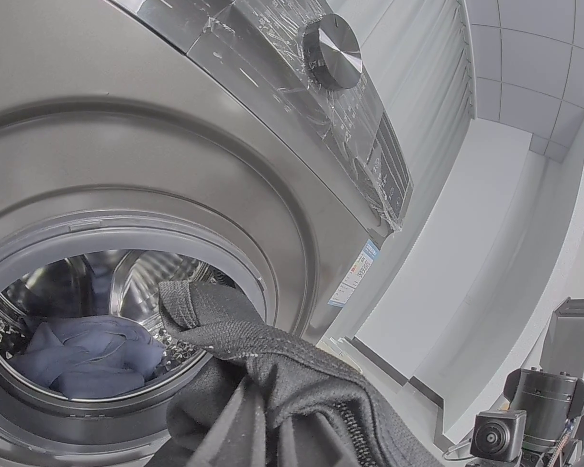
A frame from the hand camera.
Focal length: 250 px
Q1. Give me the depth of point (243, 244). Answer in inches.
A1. 8.5 inches

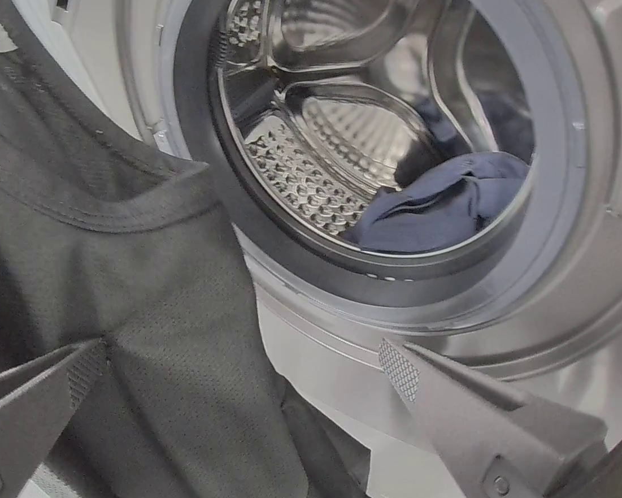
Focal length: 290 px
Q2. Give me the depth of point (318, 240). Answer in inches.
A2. 13.9 inches

